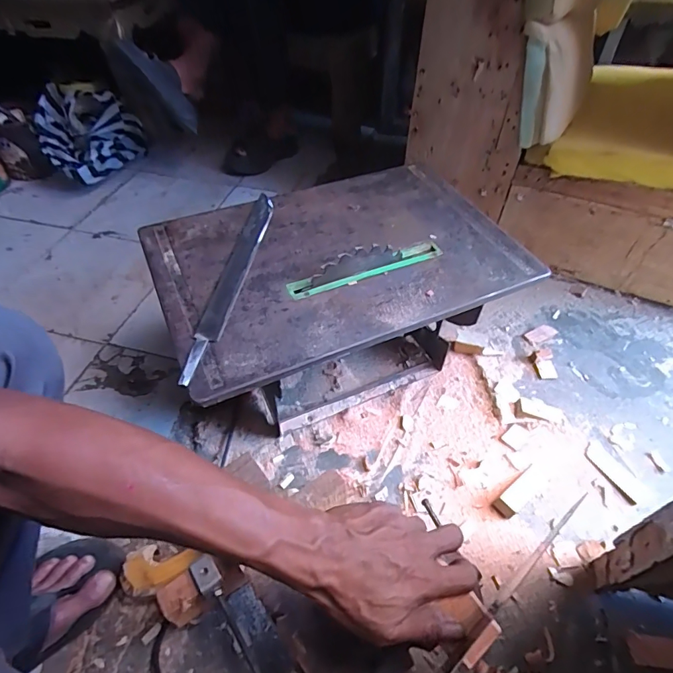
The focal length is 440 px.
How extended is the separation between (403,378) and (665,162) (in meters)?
0.577

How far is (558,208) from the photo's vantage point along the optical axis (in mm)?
871

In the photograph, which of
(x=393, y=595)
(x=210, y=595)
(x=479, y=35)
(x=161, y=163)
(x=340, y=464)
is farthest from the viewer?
(x=161, y=163)

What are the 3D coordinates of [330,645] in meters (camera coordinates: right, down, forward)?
(-0.005, 0.301, 0.425)

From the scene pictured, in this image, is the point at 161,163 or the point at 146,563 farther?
the point at 161,163

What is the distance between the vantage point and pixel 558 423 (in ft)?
2.329

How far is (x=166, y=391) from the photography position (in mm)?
731

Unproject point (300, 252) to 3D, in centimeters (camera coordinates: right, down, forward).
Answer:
(-5.1, -12.0, 61.9)

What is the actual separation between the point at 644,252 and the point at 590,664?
28.64 inches

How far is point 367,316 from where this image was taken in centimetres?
54.5

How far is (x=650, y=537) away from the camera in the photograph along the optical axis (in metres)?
0.476

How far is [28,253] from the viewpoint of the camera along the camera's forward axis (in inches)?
38.20

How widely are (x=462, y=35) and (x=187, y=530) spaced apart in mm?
872

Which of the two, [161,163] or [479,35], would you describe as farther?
[161,163]

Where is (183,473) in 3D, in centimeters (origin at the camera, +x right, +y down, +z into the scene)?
(-11.0, 9.8, 31.4)

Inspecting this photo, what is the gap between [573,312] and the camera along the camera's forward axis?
88.7cm

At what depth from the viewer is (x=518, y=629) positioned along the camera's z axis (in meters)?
0.522

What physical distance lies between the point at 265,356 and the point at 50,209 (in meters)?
0.910

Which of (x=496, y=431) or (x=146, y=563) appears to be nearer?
(x=146, y=563)

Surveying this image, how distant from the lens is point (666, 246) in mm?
840

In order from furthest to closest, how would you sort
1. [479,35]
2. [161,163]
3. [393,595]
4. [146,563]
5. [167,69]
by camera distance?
[161,163]
[167,69]
[479,35]
[146,563]
[393,595]

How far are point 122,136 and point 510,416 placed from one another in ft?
3.831

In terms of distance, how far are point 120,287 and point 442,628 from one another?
34.02 inches
